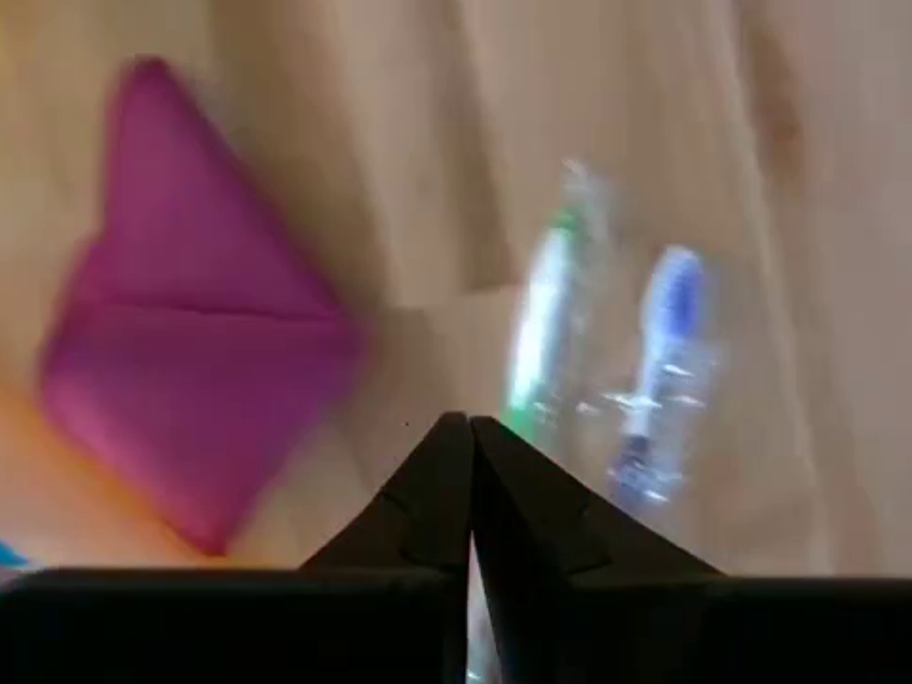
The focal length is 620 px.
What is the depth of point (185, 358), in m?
0.21
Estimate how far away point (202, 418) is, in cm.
20.6
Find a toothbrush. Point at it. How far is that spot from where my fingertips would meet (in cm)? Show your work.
Where the fingertips would meet: at (469, 454), depth ~ 11.0 cm
Toothbrush: at (671, 306), depth ~ 21.5 cm
Forward = object depth - fingertip depth = 21.5 - 11.0 = 10.5 cm
Right of the fingertips ~ 8.1 cm
Down from the fingertips ~ -3.3 cm
Distance = sqrt(forward**2 + right**2 + down**2) = sqrt(10.5**2 + 8.1**2 + (-3.3)**2) = 13.7 cm
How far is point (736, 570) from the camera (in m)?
0.22
